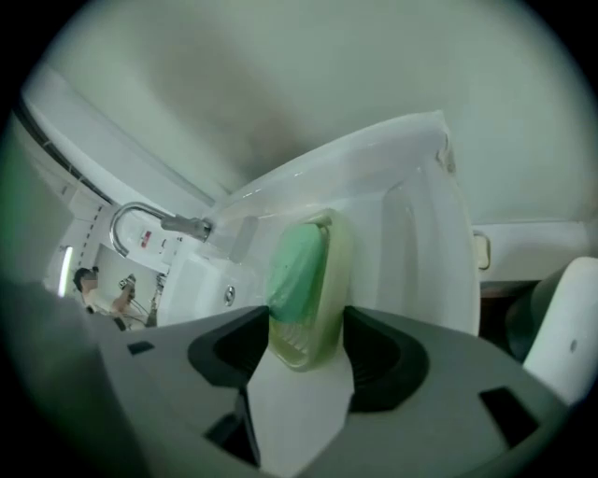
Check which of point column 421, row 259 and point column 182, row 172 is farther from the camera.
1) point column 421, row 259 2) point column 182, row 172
2
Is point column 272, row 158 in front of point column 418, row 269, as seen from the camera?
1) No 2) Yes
1
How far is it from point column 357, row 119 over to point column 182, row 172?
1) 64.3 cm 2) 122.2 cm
1
